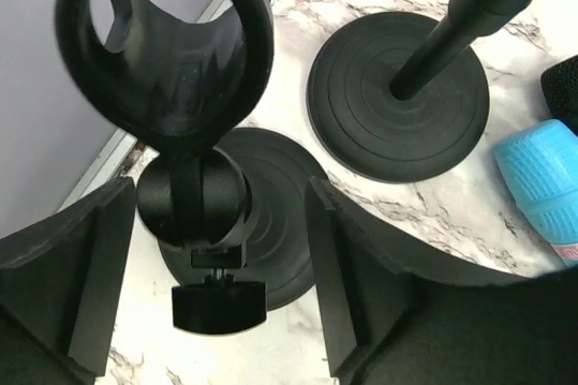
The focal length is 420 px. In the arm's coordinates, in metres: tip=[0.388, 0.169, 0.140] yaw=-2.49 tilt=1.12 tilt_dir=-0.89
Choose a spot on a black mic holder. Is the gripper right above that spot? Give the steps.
Black mic holder: at (165, 45)
Going straight down, the gripper lands at: (219, 189)
Error right in the image: about -0.006 m
Error up in the image: about 0.026 m
Image right, in the arm's axes = (cos(yaw), sin(yaw)) = (cos(-2.49), sin(-2.49)) = (-0.795, -0.606)
Image up, in the arm's axes = (-sin(yaw), cos(yaw)) = (0.606, -0.795)
Move = error right * image right + error up * image up = -0.006 * (-0.795, -0.606) + 0.026 * (0.606, -0.795) = (0.021, -0.017) m
Goal = tip + move = (0.388, 0.169) + (0.021, -0.017) = (0.409, 0.152) m
Length of the move = sqrt(0.021^2 + (-0.017)^2) = 0.027 m
Lined up (within 0.02 m)? 0.027 >= 0.02, so no
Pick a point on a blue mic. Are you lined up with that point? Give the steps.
Blue mic: at (541, 174)
Going straight down, the gripper lands at: (219, 189)
Error right in the image: about 0.163 m
Error up in the image: about 0.017 m
Image right, in the arm's axes = (cos(yaw), sin(yaw)) = (cos(-2.49), sin(-2.49)) = (-0.795, -0.606)
Image up, in the arm's axes = (-sin(yaw), cos(yaw)) = (0.606, -0.795)
Move = error right * image right + error up * image up = 0.163 * (-0.795, -0.606) + 0.017 * (0.606, -0.795) = (-0.119, -0.112) m
Goal = tip + move = (0.388, 0.169) + (-0.119, -0.112) = (0.269, 0.057) m
Length of the move = sqrt((-0.119)^2 + (-0.112)^2) = 0.163 m
Lined up (within 0.02 m)? 0.163 >= 0.02, so no
